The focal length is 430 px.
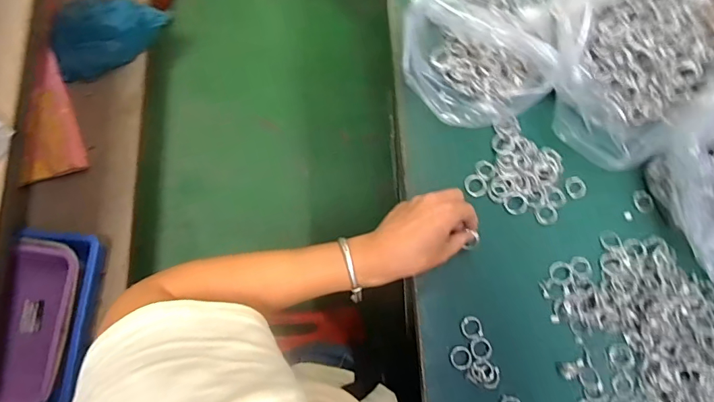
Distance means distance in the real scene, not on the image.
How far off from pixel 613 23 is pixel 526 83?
117mm

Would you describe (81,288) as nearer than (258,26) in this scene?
Yes

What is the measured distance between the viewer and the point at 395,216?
0.406m

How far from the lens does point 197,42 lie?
49.66 inches

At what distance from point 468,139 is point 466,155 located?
0.019 meters

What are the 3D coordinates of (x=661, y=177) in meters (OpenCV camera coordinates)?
(0.323, -0.025, 0.483)

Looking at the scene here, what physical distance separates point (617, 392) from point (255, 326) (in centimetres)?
37.6

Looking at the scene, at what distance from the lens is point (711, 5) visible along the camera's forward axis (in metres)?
0.492

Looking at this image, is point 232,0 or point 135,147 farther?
point 232,0

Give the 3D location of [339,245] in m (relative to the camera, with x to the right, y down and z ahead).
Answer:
(-0.017, 0.040, 0.387)

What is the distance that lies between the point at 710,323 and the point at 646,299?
0.221ft

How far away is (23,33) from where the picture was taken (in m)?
0.660

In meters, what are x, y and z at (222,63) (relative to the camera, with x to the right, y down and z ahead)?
(-0.403, -0.407, 1.264)

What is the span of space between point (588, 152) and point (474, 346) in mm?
242

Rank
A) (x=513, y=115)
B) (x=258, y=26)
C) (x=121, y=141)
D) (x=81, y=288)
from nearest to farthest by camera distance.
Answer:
(x=513, y=115) → (x=81, y=288) → (x=121, y=141) → (x=258, y=26)

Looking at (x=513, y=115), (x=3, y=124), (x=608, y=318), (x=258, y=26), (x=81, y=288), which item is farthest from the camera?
(x=258, y=26)

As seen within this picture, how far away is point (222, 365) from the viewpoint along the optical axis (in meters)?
0.234

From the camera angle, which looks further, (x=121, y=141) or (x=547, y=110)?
(x=121, y=141)

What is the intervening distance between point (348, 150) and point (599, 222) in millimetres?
787

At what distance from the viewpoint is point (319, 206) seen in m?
1.187

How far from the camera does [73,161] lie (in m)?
0.962

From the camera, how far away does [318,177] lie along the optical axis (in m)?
1.205

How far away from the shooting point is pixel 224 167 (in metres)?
1.225
